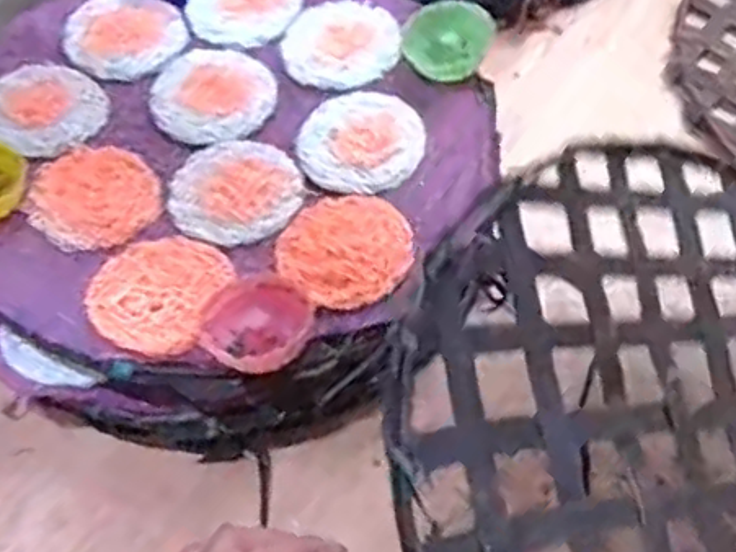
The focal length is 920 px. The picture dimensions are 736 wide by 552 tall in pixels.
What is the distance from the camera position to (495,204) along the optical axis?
0.45 m

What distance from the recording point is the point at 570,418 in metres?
0.43

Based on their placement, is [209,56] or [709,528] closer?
[709,528]

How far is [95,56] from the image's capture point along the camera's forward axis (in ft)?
2.19

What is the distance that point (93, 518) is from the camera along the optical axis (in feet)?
1.77

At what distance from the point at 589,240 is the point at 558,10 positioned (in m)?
0.38

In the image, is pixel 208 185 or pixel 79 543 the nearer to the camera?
pixel 79 543

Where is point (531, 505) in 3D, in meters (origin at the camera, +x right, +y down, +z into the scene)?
(0.075, 0.105, 0.409)

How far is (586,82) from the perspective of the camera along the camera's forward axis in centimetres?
74.1

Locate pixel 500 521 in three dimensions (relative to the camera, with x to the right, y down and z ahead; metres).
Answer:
(0.060, 0.110, 0.403)

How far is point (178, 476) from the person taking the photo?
1.814ft

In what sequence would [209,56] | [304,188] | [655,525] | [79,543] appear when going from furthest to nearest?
[209,56] > [304,188] > [79,543] > [655,525]

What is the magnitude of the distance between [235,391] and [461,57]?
0.28 meters

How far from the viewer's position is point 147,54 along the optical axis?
676 mm

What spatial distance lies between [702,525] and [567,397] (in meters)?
0.10

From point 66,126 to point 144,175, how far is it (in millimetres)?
76

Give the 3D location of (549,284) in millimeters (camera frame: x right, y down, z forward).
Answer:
(91, 5, 451)

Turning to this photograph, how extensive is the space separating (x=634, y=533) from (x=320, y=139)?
12.75 inches

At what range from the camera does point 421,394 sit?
0.41 metres

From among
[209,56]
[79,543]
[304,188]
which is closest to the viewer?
[79,543]

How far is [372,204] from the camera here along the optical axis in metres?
0.57

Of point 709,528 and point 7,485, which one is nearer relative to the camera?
point 709,528

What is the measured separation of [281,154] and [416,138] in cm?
8.9
